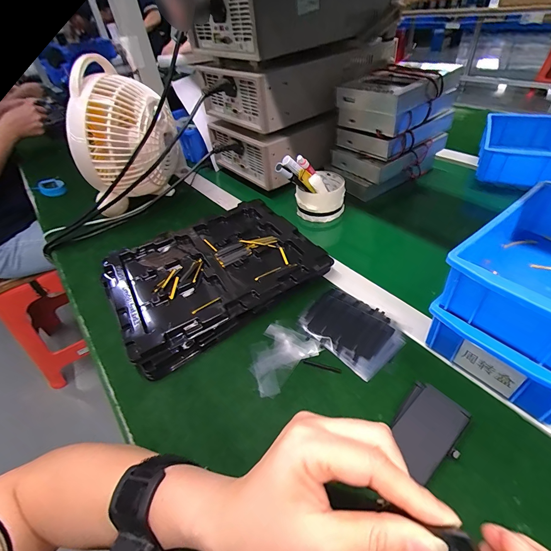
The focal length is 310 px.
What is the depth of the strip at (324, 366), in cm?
34.0
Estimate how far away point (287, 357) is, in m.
0.351
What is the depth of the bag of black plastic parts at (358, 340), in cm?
36.8
